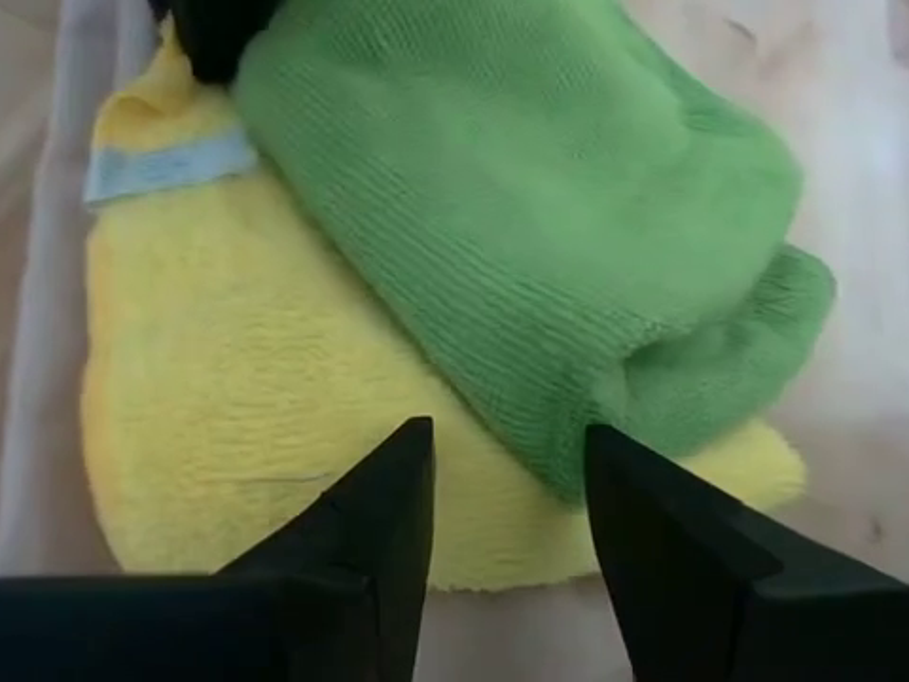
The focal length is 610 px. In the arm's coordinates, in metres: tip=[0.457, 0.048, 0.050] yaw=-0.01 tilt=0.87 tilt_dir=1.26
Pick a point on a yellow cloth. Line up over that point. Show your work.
Yellow cloth: pixel (258, 376)
Going straight down, the gripper lands at: (471, 474)
Error right in the image ≈ -0.045 m
Error up in the image ≈ 0.017 m
Image right, in the arm's axes = (cos(yaw), sin(yaw)) = (cos(-0.01), sin(-0.01)) = (1.000, -0.010)
Image up, in the arm's axes = (-sin(yaw), cos(yaw)) = (0.010, 1.000)
Move = error right × image right + error up × image up = -0.045 × (1.000, -0.010) + 0.017 × (0.010, 1.000) = (-0.045, 0.017) m
New position = tip + move = (0.457, 0.048) + (-0.045, 0.017) = (0.412, 0.065) m
Distance to move = √((-0.045)² + 0.017²) = 0.048 m
Lined up to begin with (within 0.02 m)? 0.048 ≥ 0.02, so no
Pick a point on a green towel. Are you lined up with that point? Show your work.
Green towel: pixel (540, 125)
Going straight down, the gripper lands at: (471, 474)
Error right in the image ≈ 0.007 m
Error up in the image ≈ 0.074 m
Image right, in the arm's axes = (cos(yaw), sin(yaw)) = (cos(-0.01), sin(-0.01)) = (1.000, -0.010)
Image up, in the arm's axes = (-sin(yaw), cos(yaw)) = (0.010, 1.000)
Move = error right × image right + error up × image up = 0.007 × (1.000, -0.010) + 0.074 × (0.010, 1.000) = (0.008, 0.074) m
New position = tip + move = (0.457, 0.048) + (0.008, 0.074) = (0.465, 0.122) m
Distance to move = √(0.008² + 0.074²) = 0.074 m
Lined up (within 0.02 m)? 0.074 ≥ 0.02, so no
